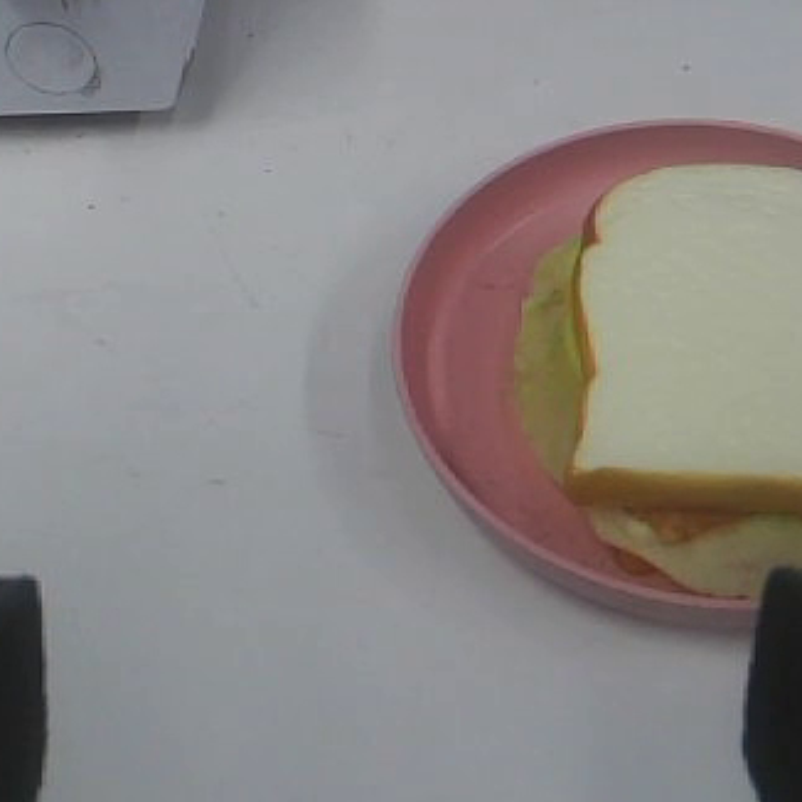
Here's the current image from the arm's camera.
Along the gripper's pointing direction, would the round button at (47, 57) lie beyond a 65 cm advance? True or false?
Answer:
False.
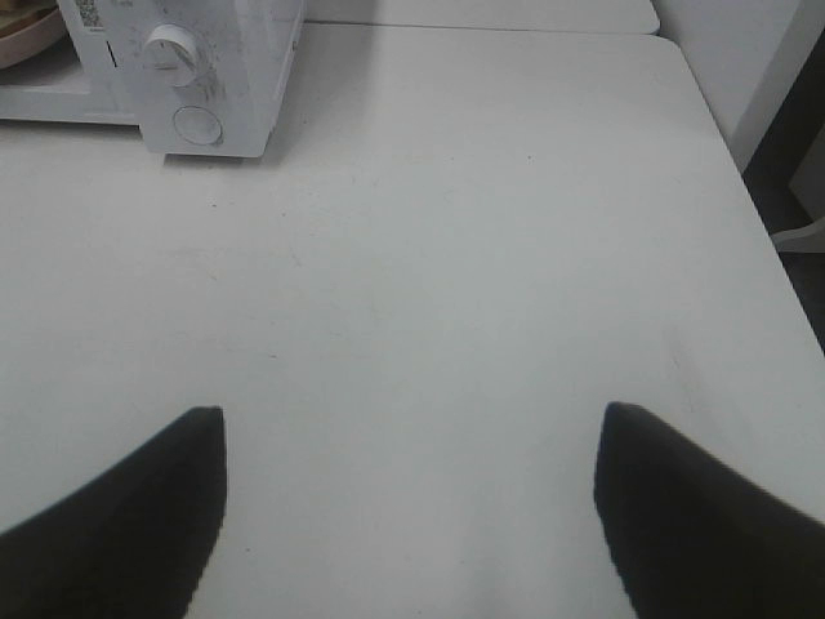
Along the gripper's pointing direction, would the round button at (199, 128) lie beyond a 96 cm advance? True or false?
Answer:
False.
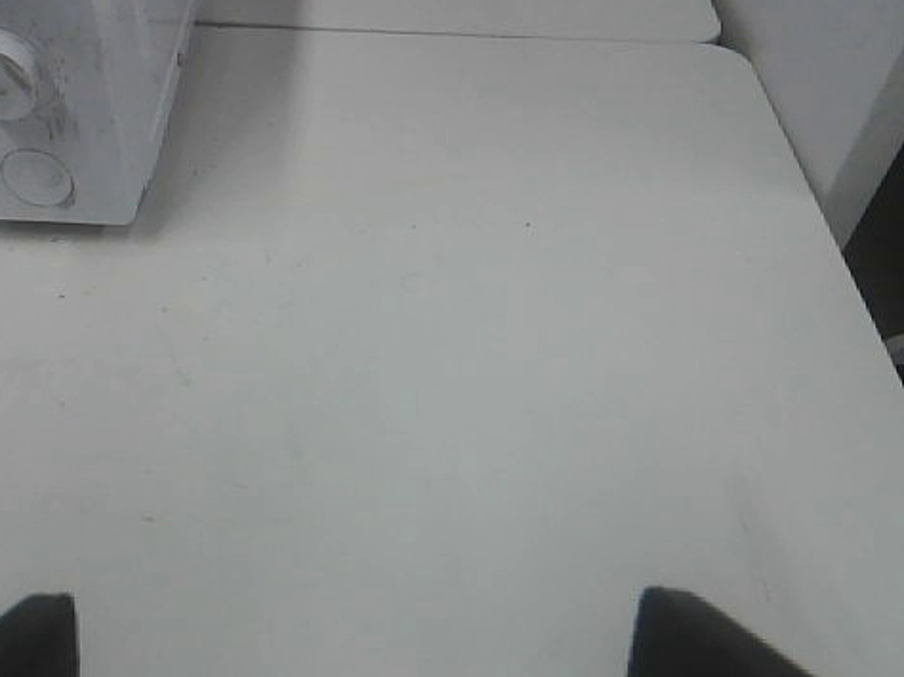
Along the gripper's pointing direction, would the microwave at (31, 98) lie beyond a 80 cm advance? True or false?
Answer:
False.
